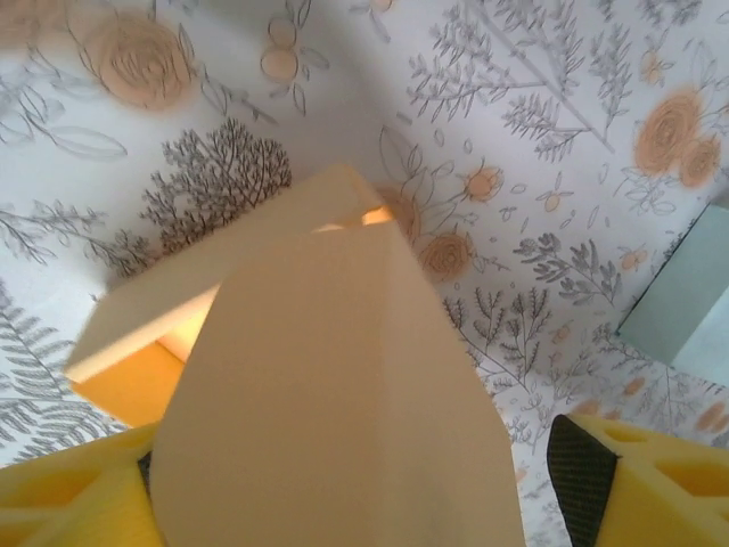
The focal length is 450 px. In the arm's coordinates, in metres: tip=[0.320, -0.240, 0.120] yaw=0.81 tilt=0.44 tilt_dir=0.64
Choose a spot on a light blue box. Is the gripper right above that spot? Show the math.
Light blue box: pixel (677, 324)
Where the gripper would land: (261, 241)
Gap right in the picture: about 0.241 m
Gap up in the picture: about -0.094 m
Picture right, in the arm's axes = (cos(yaw), sin(yaw)) = (cos(0.81), sin(0.81)) = (0.689, 0.724)
Picture up, in the arm's axes = (-sin(yaw), cos(yaw)) = (-0.724, 0.689)
Move = gap right * picture right + gap up * picture up = 0.241 * (0.689, 0.724) + (-0.094) * (-0.724, 0.689) = (0.234, 0.110) m
Target = tip + move = (0.320, -0.240) + (0.234, 0.110) = (0.554, -0.130) m
Length of the move = sqrt(0.234^2 + 0.110^2) = 0.259 m
Lined up (within 0.02 m)? 0.259 >= 0.02, so no
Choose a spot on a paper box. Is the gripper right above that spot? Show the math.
Paper box: pixel (138, 375)
Where the gripper would land: (261, 241)
Gap right in the picture: about -0.055 m
Gap up in the picture: about -0.035 m
Picture right, in the arm's axes = (cos(yaw), sin(yaw)) = (cos(0.81), sin(0.81)) = (0.689, 0.724)
Picture up, in the arm's axes = (-sin(yaw), cos(yaw)) = (-0.724, 0.689)
Move = gap right * picture right + gap up * picture up = -0.055 * (0.689, 0.724) + (-0.035) * (-0.724, 0.689) = (-0.013, -0.064) m
Target = tip + move = (0.320, -0.240) + (-0.013, -0.064) = (0.307, -0.304) m
Length of the move = sqrt((-0.013)^2 + (-0.064)^2) = 0.065 m
Lined up (within 0.02 m)? 0.065 >= 0.02, so no
